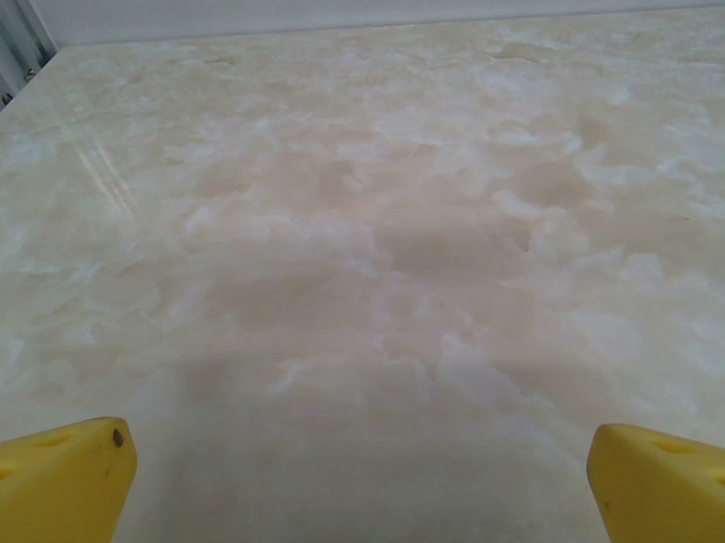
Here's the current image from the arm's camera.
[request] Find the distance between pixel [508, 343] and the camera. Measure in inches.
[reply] 6.9
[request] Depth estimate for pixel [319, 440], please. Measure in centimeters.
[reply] 15.6
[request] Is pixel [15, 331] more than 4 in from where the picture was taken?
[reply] Yes.
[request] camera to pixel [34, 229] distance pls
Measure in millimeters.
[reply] 237
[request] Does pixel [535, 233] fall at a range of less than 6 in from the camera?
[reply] No.
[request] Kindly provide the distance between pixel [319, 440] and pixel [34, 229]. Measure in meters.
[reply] 0.194
